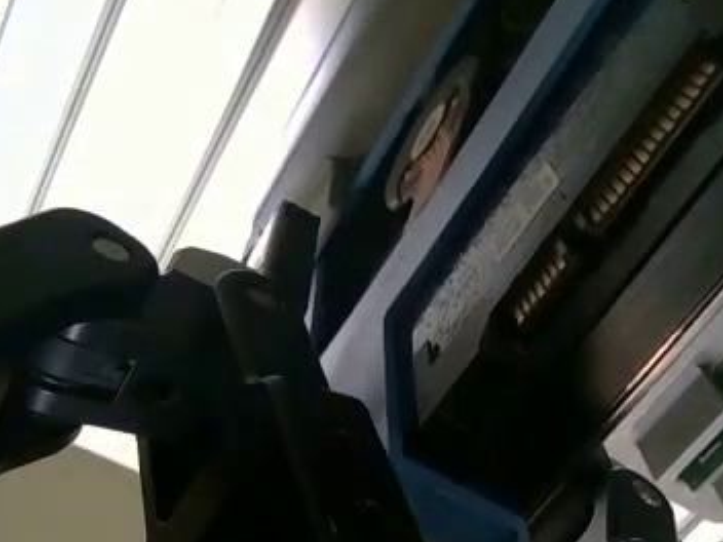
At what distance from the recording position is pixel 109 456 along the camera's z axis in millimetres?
285

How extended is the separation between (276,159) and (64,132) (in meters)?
0.061

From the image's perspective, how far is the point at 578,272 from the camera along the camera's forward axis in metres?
0.089

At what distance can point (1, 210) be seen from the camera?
252 mm

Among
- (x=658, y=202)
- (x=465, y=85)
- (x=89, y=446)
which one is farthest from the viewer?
(x=89, y=446)

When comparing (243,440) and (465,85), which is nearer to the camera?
(243,440)

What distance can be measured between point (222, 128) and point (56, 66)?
0.157 feet

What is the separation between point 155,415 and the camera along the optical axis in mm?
103

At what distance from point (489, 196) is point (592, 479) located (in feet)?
0.151

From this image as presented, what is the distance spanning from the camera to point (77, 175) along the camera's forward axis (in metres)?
0.246

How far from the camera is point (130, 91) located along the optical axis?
23.5cm

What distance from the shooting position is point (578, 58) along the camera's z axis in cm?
11.1

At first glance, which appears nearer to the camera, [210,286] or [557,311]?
[557,311]

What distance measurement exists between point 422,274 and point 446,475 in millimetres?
37

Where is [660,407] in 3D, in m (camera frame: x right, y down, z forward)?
(0.098, 0.045, 0.261)

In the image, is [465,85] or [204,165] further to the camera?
[204,165]

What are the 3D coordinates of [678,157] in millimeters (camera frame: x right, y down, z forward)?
(32, -12, 83)

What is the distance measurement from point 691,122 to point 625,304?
0.020 meters

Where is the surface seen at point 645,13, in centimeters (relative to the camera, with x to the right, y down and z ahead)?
(3.3, -3.0, 9.7)

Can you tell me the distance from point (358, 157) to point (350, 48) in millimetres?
29

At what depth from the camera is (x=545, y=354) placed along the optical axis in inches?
3.68

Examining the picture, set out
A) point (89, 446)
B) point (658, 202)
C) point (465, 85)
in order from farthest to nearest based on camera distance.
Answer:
point (89, 446)
point (465, 85)
point (658, 202)

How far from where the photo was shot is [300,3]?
0.223m
